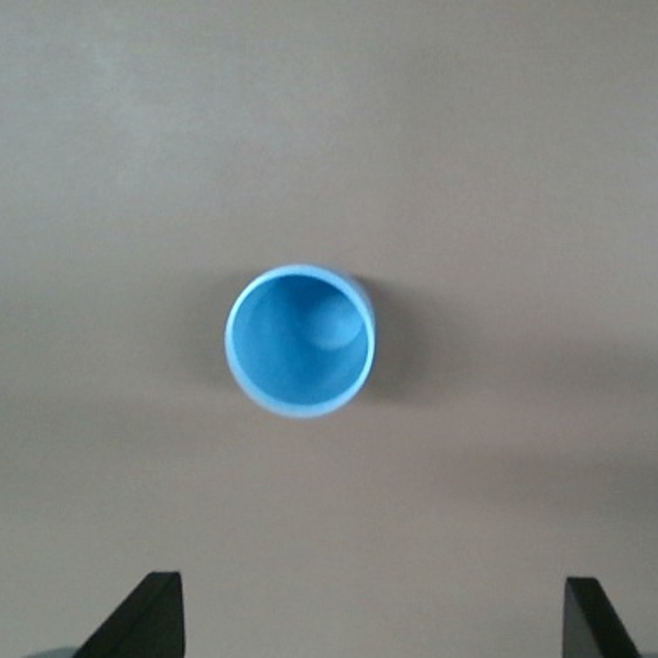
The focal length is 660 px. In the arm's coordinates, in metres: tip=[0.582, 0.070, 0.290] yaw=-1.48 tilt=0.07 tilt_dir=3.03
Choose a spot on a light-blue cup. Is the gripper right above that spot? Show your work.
Light-blue cup: pixel (301, 334)
Spot straight below the gripper: (408, 362)
Offset right in the picture ≈ -0.072 m
Offset up in the picture ≈ 0.022 m
Picture right, in the arm's axes = (cos(yaw), sin(yaw)) = (cos(-1.48), sin(-1.48)) = (0.091, -0.996)
Picture up, in the arm's axes = (-sin(yaw), cos(yaw)) = (0.996, 0.091)
Move = offset right × picture right + offset up × picture up = -0.072 × (0.091, -0.996) + 0.022 × (0.996, 0.091) = (0.015, 0.074) m
New position = tip + move = (0.582, 0.070) + (0.015, 0.074) = (0.597, 0.144) m
Distance to move = √(0.015² + 0.074²) = 0.076 m
Lined up (within 0.02 m)? 0.076 ≥ 0.02, so no
